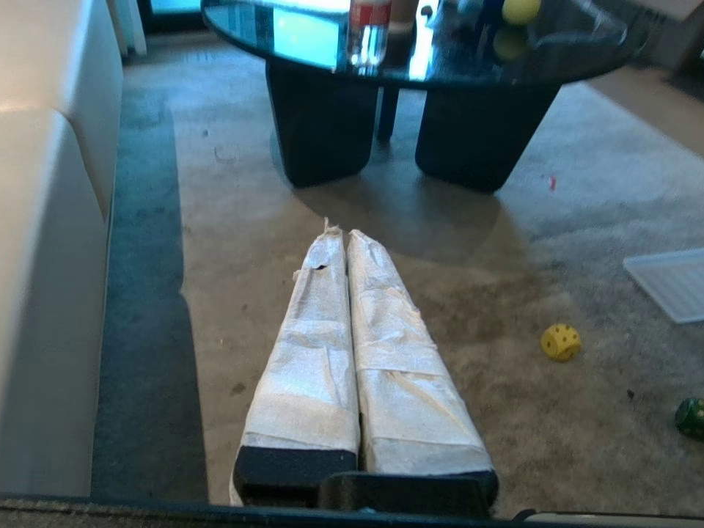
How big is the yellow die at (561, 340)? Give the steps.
Real size ≈ 6.8 cm
Endpoints: (547, 355), (574, 328)
Size in the image = sqrt((574 - 547)^2 + (355 - 328)^2) = 38 px
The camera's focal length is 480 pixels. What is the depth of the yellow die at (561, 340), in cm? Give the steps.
Depth = focal length * real size / size in the image = 480 * 6.8 / 38 = 85.9 cm
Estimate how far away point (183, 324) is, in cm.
94.5
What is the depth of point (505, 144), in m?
1.142
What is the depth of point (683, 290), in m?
1.013
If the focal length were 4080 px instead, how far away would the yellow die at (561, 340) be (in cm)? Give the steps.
Depth = focal length * real size / size in the image = 4080 * 6.8 / 38 = 730.1 cm
